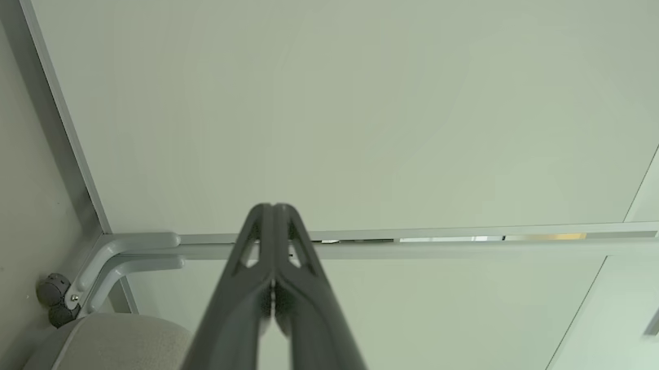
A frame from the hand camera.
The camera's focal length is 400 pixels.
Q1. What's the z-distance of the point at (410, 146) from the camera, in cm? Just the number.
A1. 80.7

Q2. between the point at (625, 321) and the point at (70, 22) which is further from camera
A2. point at (625, 321)

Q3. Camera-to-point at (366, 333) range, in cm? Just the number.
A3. 109.4

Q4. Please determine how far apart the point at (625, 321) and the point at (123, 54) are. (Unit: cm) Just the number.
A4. 136.1

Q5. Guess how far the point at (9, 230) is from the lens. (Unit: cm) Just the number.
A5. 61.8

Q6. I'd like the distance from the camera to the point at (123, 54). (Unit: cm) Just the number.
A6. 65.4

